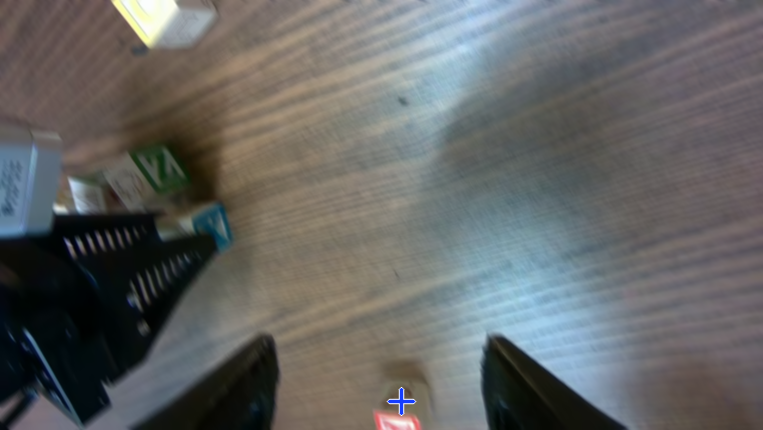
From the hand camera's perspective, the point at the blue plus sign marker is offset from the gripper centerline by 148 mm down.
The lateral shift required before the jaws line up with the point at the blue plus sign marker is 15 mm right.
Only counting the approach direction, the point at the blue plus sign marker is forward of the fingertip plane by 109 mm.
